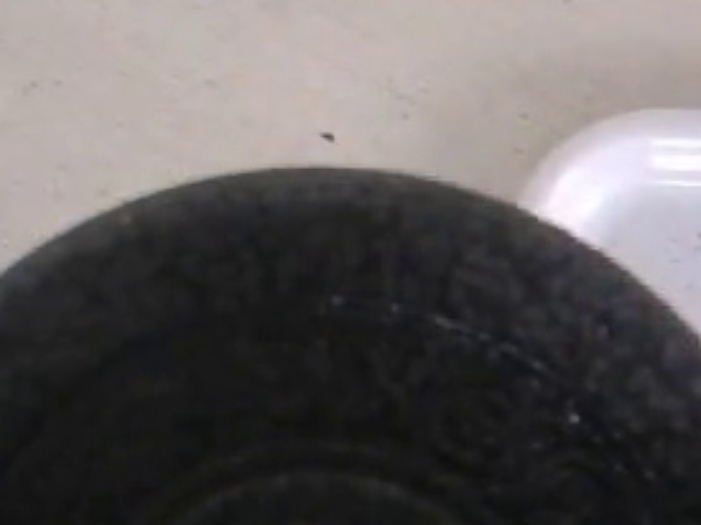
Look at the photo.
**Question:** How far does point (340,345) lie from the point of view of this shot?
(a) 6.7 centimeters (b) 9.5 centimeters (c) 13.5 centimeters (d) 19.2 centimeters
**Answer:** b

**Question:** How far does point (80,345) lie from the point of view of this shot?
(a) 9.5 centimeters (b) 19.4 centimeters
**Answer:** a

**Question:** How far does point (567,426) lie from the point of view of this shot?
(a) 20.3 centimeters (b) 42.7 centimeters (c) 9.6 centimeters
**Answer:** c

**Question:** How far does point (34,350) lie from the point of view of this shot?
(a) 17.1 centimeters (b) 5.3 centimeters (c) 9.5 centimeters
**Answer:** c

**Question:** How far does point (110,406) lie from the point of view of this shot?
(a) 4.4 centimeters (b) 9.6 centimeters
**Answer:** b

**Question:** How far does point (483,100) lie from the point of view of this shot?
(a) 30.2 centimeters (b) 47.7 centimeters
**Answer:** a

